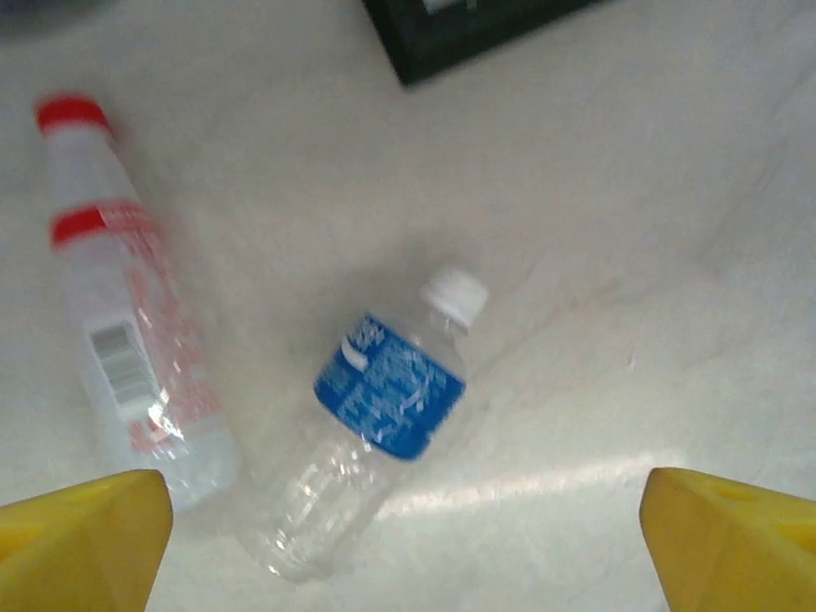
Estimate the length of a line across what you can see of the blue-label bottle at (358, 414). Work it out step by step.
Real span ≈ 5.8 cm
Endpoints: (314, 385), (420, 456)
Apparent span = √((420 - 314)² + (456 - 385)²) = 128 px
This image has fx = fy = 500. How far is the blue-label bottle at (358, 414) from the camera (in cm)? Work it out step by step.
Depth = focal length × real span / apparent span = 500 × 5.8 / 128 = 22.7 cm
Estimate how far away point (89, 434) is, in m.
0.27
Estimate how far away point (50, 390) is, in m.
0.27
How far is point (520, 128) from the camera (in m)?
0.28
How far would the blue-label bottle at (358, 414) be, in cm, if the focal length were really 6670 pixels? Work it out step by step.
Depth = focal length × real span / apparent span = 6670 × 5.8 / 128 = 302.2 cm
